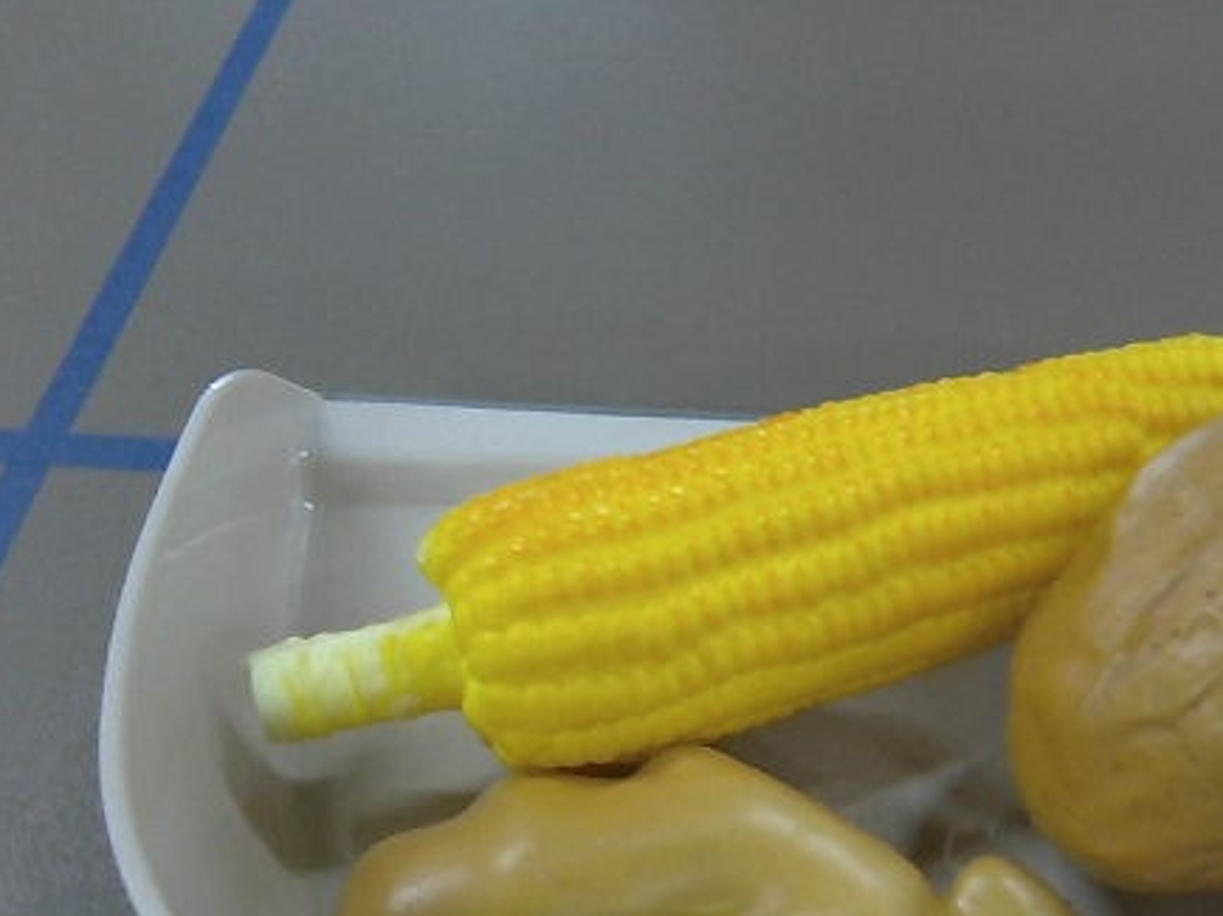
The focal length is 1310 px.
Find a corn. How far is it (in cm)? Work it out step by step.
Location: (717, 584)
Endpoints: (786, 416), (854, 693)
Span in the image = sqrt((854 - 786)^2 + (693 - 416)^2) = 285 px
Physical span ≈ 4.8 cm
Distance = focal length * physical span / span in the image = 1310 * 4.8 / 285 = 22.1 cm
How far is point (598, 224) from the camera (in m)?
0.351
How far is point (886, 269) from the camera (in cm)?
34.5
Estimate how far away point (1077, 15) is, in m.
0.421
